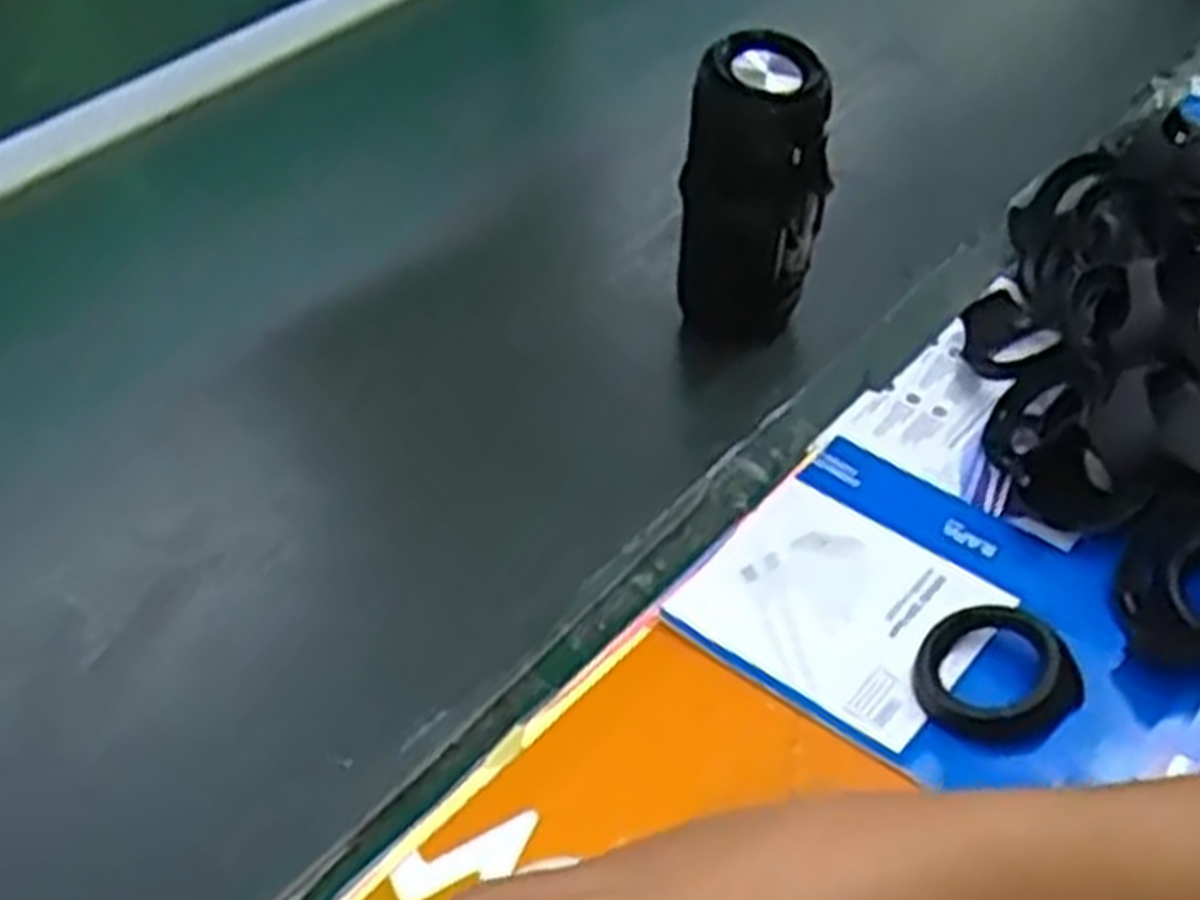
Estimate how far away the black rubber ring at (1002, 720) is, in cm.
54.0
